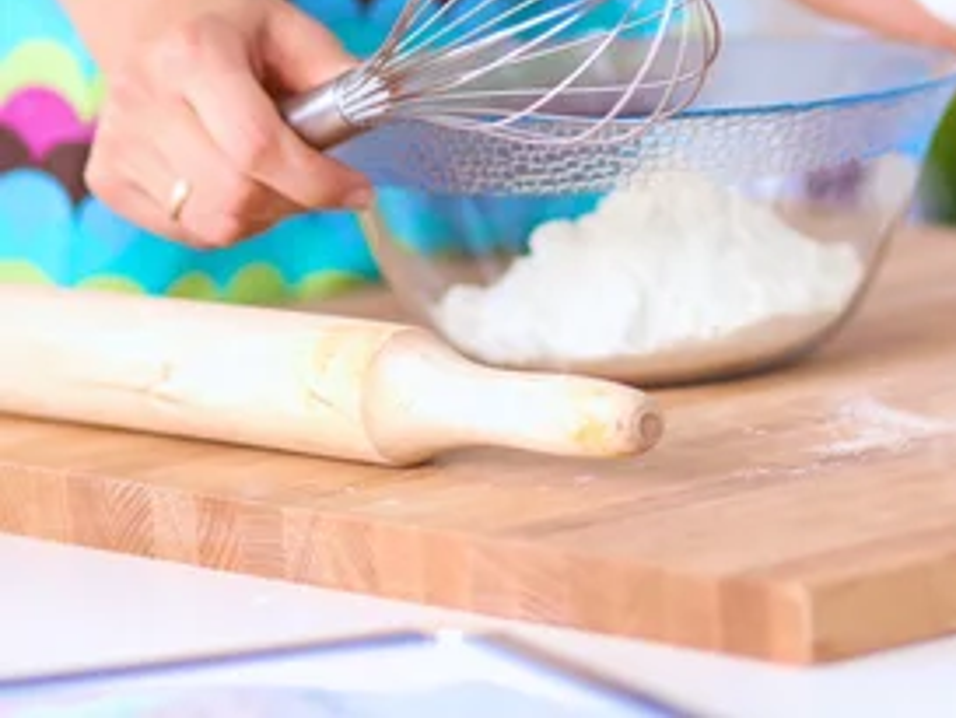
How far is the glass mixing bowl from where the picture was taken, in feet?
The glass mixing bowl sits about 5.5 ft away.
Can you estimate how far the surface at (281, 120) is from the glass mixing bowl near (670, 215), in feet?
Straight line: 0.5 ft.
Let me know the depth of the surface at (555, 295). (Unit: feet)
Depth: 5.5 ft.
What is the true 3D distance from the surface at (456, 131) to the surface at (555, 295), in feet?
Straight line: 0.2 ft.
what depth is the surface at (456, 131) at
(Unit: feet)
The depth is 5.4 ft.
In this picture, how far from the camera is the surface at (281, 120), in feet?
5.2 ft, roughly.
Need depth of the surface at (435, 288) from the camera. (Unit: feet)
It's about 5.6 ft away.
